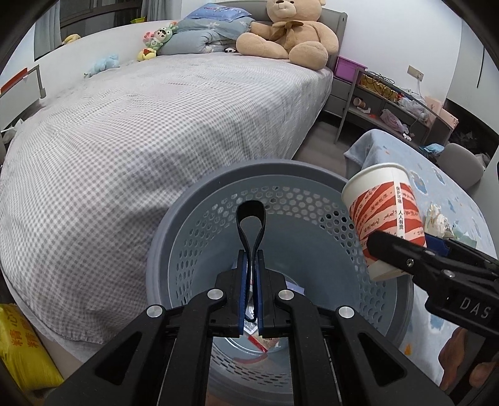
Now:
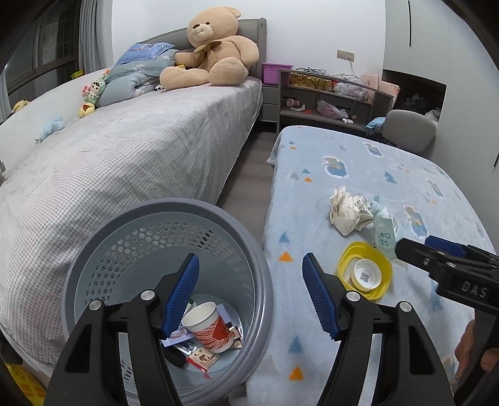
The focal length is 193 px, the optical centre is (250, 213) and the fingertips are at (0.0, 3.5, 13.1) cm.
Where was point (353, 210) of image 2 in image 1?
[443, 226]
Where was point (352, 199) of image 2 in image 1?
[442, 217]
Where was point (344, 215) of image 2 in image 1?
[437, 228]
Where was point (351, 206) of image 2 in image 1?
[442, 223]
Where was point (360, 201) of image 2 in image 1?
[446, 220]
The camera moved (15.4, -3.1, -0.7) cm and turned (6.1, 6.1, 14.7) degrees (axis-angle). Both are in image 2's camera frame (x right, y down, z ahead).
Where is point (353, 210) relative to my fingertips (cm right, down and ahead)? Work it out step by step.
In image 1: (443, 226)
Lens distortion: too large to triangulate
Estimated depth ≈ 23.5 cm
Right of the camera ≈ 14.0 cm
Down from the camera ≈ -0.3 cm
From the fingertips = (right, down, depth) − fingertips = (14.0, -0.3, 23.5) − (0.0, 3.5, 13.1) = (14.0, -3.8, 10.4) cm
Would closing now pinch that exact spot? no
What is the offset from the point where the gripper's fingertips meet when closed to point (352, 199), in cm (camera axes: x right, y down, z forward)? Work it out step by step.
In image 1: (442, 217)
Lens distortion: too large to triangulate
Estimated depth ≈ 25.4 cm
Right of the camera ≈ 15.0 cm
Down from the camera ≈ -2.1 cm
From the fingertips = (right, down, depth) − fingertips = (15.0, -2.1, 25.4) − (0.0, 3.5, 13.1) = (15.0, -5.6, 12.3) cm
Would closing now pinch that exact spot? no
